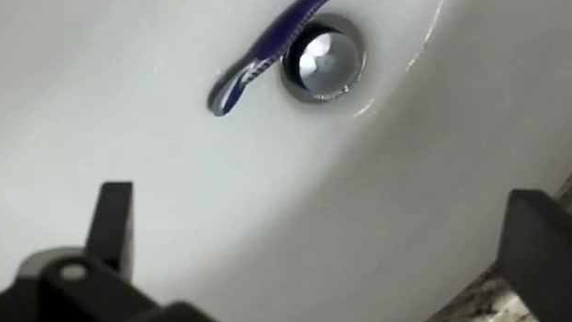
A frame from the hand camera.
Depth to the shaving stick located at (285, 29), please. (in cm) 36.1 centimeters, roughly.
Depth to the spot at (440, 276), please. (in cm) 34.0 centimeters, roughly.
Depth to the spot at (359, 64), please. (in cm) 39.9 centimeters, roughly.
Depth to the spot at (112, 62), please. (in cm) 33.3 centimeters, roughly.
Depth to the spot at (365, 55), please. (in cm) 39.9 centimeters, roughly.
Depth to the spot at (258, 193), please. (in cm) 39.9 centimeters, roughly.
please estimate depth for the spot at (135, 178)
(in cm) Around 36.0 centimeters.
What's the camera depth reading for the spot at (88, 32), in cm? Maybe 32.1 centimeters.
